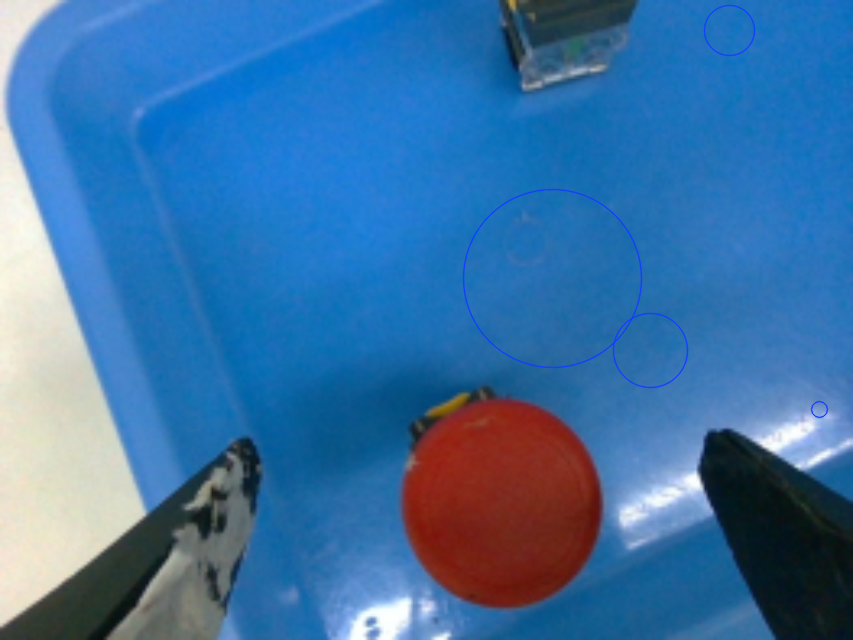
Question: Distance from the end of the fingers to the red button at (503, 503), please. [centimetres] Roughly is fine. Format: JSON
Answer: {"result_cm": 1}

